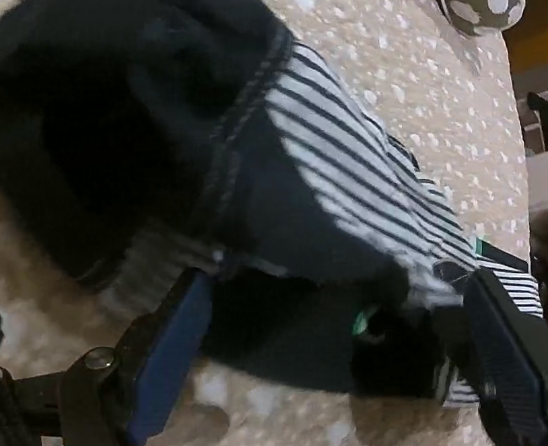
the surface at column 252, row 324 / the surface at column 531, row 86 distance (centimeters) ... 265
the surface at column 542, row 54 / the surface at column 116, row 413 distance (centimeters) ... 288
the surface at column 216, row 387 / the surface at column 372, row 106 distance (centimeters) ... 21
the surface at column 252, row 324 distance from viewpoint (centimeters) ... 18
